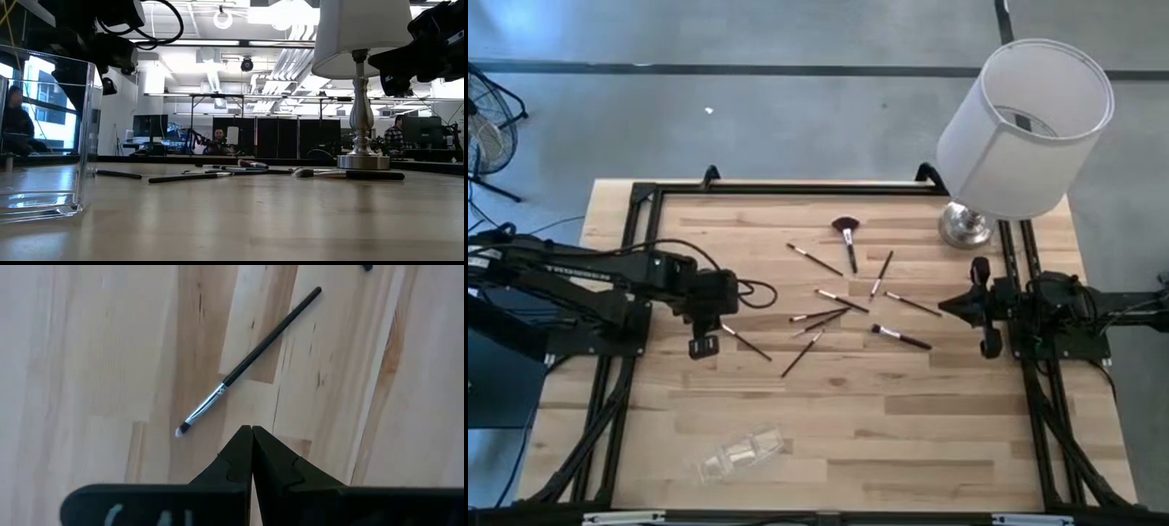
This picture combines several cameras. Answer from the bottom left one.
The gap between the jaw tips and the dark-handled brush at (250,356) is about 9 cm.
